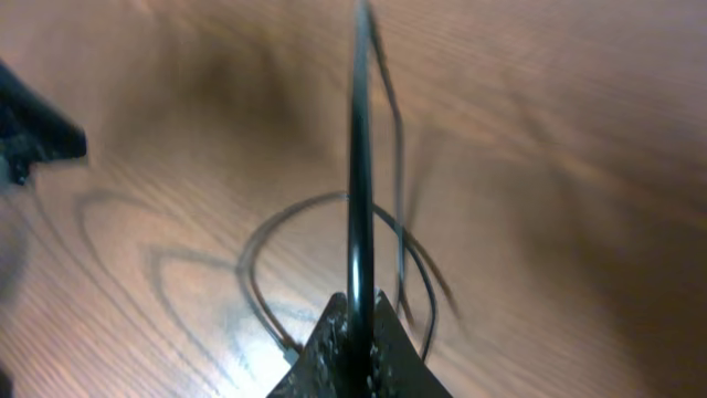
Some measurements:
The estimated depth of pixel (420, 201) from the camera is twelve inches.
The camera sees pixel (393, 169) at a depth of twelve inches.
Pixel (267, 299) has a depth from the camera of twelve inches.
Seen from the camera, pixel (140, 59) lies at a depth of sixteen inches.
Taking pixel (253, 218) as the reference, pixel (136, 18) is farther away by four inches.
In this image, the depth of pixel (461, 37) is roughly thirteen inches.
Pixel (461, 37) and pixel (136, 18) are fifteen inches apart.
